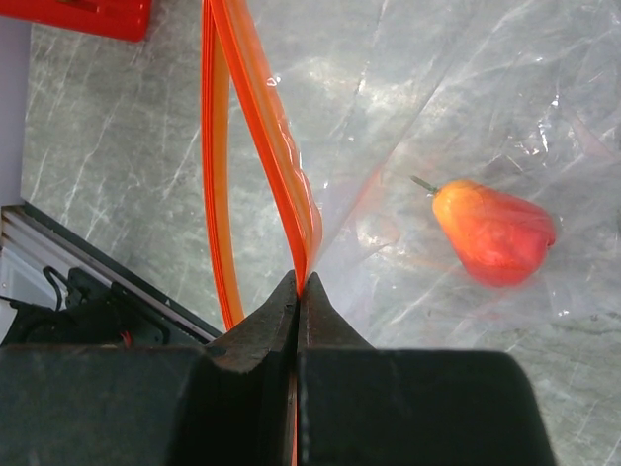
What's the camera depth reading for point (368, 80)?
Approx. 328 mm

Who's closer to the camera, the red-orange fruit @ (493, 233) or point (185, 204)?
The red-orange fruit @ (493, 233)

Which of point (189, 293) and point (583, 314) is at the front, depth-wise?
Point (583, 314)

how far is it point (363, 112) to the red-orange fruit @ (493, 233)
Approx. 149 mm

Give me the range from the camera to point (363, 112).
Approx. 334 mm

